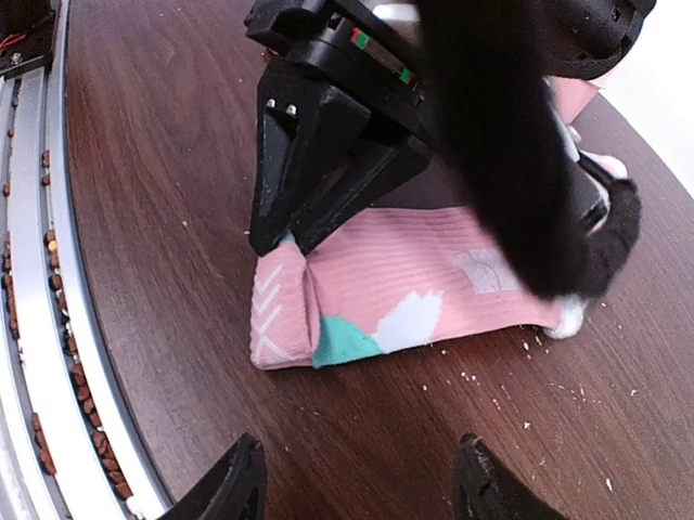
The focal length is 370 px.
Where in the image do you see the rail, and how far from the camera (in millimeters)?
(45, 325), 127 millimeters

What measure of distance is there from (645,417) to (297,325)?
0.791 ft

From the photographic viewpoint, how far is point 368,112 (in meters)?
0.118

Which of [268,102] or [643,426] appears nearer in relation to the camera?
[268,102]

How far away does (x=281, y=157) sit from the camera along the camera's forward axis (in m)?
0.155

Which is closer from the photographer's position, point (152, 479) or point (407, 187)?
point (152, 479)

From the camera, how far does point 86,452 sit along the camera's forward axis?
0.108m

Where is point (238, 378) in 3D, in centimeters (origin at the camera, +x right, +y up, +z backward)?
(-4.8, -5.1, -14.4)

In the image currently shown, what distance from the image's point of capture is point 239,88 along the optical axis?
0.243m

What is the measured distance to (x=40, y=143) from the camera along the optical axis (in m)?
0.176

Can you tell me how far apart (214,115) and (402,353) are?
190 millimetres

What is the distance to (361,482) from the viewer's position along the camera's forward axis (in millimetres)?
133

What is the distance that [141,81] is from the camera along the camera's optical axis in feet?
0.744

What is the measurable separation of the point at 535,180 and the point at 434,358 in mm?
122

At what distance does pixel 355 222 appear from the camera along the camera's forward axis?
18.9 centimetres

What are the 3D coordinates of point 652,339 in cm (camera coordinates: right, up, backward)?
(23.6, -6.4, -21.7)

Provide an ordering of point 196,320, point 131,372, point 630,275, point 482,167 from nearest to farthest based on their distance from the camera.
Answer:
point 482,167 < point 131,372 < point 196,320 < point 630,275

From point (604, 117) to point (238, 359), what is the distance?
1.835ft
